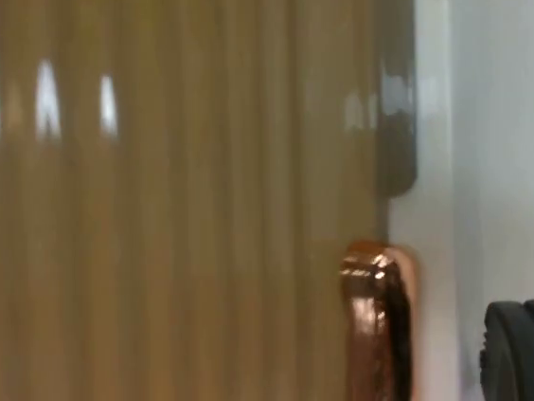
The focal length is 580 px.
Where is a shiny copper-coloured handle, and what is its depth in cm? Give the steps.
Location: (381, 320)
Endpoints: (347, 323), (410, 319)
Size in the image = sqrt((410 - 347)^2 + (323 - 319)^2) = 63 px
Actual size: about 1.4 cm
Distance from the camera = focal length * actual size / size in the image = 580 * 1.4 / 63 = 12.9 cm
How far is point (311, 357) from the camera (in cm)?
12.2
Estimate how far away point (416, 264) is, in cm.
12.8
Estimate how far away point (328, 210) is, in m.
0.12
